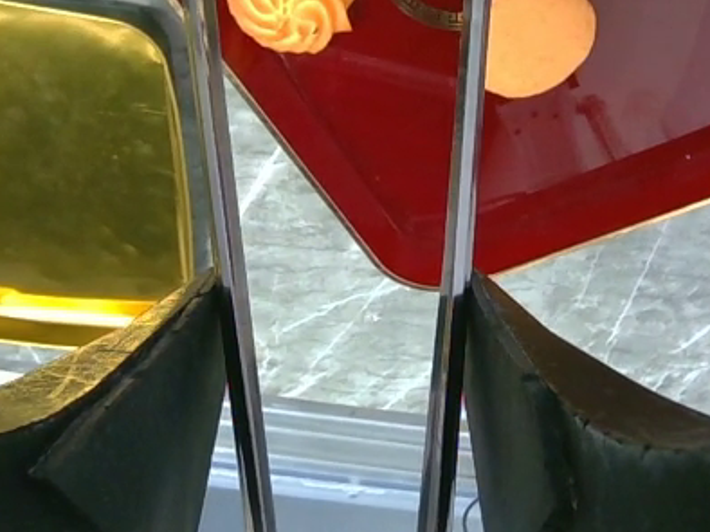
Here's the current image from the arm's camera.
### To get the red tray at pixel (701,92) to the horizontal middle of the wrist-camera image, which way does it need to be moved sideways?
Left.

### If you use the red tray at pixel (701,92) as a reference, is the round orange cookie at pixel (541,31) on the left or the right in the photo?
Left.

